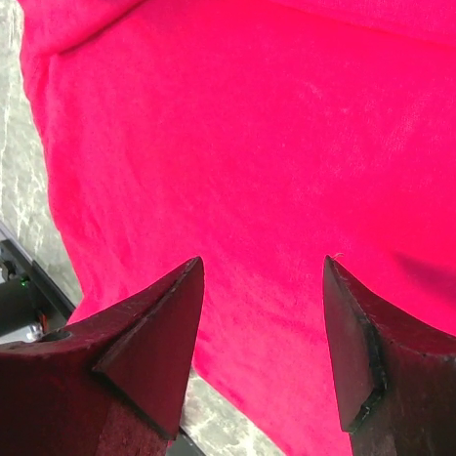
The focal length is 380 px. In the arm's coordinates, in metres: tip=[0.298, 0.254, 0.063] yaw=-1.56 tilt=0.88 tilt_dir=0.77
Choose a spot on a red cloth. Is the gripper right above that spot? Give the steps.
Red cloth: at (264, 131)
Where the gripper would land: (329, 236)
Offset right in the image ≈ -0.039 m
Offset up in the image ≈ 0.048 m
Image right, in the arm's axes = (cos(yaw), sin(yaw)) = (cos(-1.56), sin(-1.56)) = (0.011, -1.000)
Image up, in the arm's axes = (-sin(yaw), cos(yaw)) = (1.000, 0.011)
Move = offset right × image right + offset up × image up = -0.039 × (0.011, -1.000) + 0.048 × (1.000, 0.011) = (0.048, 0.040) m
New position = tip + move = (0.298, 0.254) + (0.048, 0.040) = (0.346, 0.294) m
Length of the move = √(0.048² + 0.040²) = 0.062 m
Lined up (within 0.02 m)? 0.062 ≥ 0.02, so no
